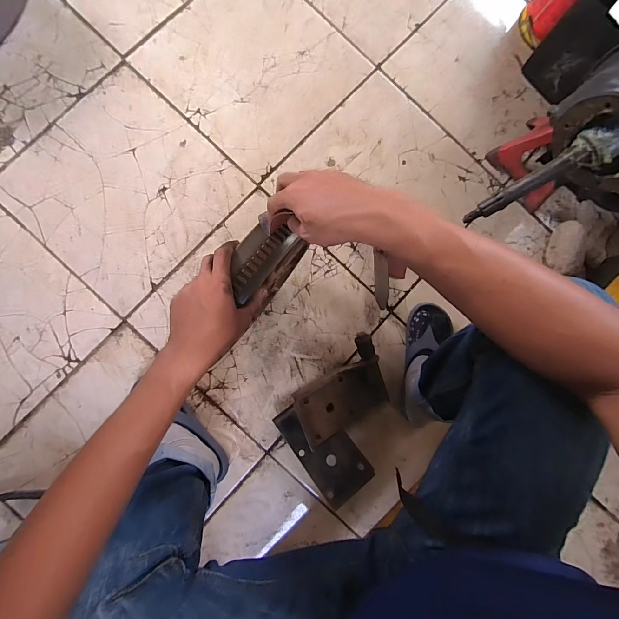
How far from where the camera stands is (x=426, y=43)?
31.28 inches

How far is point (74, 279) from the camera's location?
69.6 centimetres

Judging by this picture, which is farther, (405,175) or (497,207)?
(405,175)

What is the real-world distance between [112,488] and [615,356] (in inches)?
14.84

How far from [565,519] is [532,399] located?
16.0 centimetres

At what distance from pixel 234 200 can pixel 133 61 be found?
383 mm

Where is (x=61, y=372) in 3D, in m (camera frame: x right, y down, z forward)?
(-0.507, 0.129, 0.679)

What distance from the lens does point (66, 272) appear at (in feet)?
2.283

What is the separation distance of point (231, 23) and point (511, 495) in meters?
1.017

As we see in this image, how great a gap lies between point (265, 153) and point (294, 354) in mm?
453

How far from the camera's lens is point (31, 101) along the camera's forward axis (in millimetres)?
718

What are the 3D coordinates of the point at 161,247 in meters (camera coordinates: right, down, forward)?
(-0.317, -0.133, 0.715)

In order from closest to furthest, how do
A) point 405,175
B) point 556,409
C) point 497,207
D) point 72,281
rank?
point 556,409
point 497,207
point 72,281
point 405,175

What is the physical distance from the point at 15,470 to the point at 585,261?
4.261 feet

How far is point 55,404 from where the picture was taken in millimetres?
674

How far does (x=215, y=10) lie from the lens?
755 millimetres

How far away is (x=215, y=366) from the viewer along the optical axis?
0.703 m

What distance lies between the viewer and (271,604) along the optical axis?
312 millimetres

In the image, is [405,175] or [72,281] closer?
[72,281]

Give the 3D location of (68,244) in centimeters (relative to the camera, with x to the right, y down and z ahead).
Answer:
(-50.8, -13.6, 70.0)

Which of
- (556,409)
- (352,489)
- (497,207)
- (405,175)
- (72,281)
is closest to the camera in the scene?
(556,409)

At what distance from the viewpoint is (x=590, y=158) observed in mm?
480

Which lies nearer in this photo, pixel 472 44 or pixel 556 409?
pixel 556 409
